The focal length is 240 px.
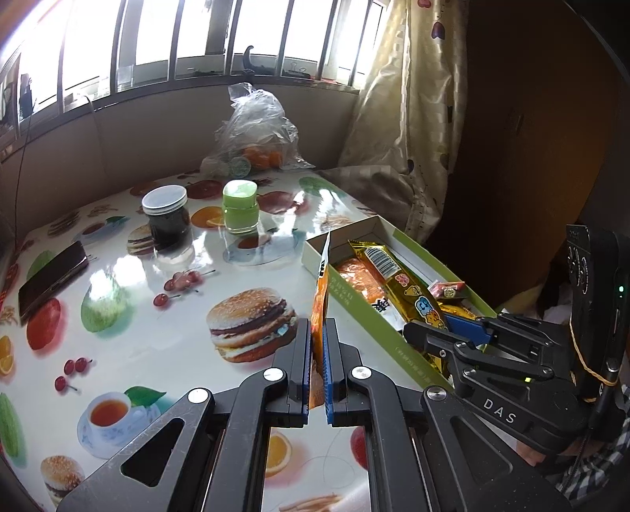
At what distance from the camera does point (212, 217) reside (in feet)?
1.192

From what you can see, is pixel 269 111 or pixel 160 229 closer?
pixel 160 229

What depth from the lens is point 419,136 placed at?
587mm

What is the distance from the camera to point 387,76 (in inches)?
22.71

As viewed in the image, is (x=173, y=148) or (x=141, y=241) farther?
(x=173, y=148)

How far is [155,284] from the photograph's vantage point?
249 mm

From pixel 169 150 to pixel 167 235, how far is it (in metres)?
0.289

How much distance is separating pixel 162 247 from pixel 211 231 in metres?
0.079

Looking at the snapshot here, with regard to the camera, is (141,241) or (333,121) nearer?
(141,241)

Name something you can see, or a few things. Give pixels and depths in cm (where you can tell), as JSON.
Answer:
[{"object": "curtain", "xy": [409, 117], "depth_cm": 56.1}, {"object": "orange flat snack pouch", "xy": [321, 291]}, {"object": "green jar", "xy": [241, 207], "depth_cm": 31.5}, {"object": "box", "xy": [354, 303], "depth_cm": 25.5}, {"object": "phone", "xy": [54, 279]}]

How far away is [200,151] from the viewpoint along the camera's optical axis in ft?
1.616

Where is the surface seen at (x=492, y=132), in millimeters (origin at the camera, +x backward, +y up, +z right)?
(-606, 483, 657)

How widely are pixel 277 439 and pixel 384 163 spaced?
76.2cm

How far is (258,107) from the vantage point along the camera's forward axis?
39.2 cm

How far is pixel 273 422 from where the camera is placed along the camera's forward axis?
65 millimetres

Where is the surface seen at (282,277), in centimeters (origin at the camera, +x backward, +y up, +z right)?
(-29.5, -1.5, -3.8)

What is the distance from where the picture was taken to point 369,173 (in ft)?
2.196

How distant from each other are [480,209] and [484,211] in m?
0.021
